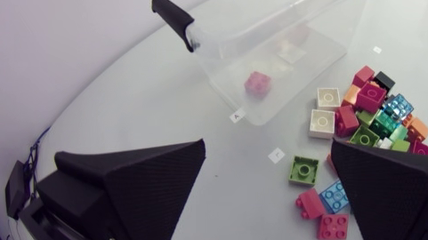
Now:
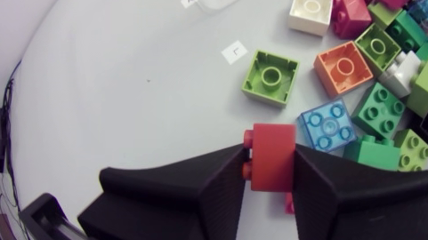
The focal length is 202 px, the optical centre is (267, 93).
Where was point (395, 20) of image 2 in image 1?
[374, 119]
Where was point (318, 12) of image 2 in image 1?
[327, 125]
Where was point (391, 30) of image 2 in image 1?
[372, 126]
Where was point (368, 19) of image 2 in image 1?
[357, 124]
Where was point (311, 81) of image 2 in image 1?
[326, 168]
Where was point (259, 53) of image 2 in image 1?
[295, 157]
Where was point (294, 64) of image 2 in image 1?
[317, 161]
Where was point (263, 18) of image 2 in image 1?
[291, 130]
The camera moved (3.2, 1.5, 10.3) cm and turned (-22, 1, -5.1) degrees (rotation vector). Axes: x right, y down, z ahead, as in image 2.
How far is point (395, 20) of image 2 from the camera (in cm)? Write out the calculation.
Match in image 1: (374, 119)
Lens distortion: too large to triangulate
Depth by eye: about 13.4 cm
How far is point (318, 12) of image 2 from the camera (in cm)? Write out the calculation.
Match in image 1: (327, 125)
Lens distortion: too large to triangulate
Depth by eye: about 14.8 cm
